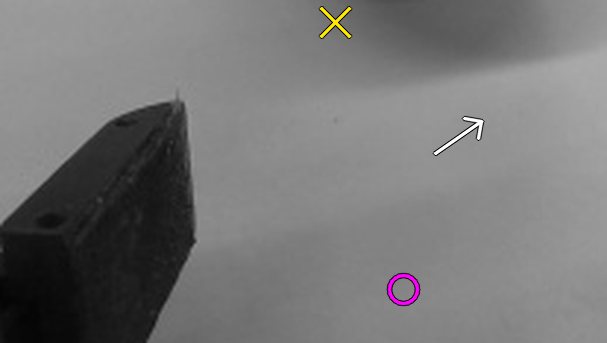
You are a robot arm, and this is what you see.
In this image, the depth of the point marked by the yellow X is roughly 163mm.
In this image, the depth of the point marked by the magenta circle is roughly 131mm.
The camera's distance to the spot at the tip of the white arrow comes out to 150mm.
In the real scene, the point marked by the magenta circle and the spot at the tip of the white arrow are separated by 46mm, point to point.
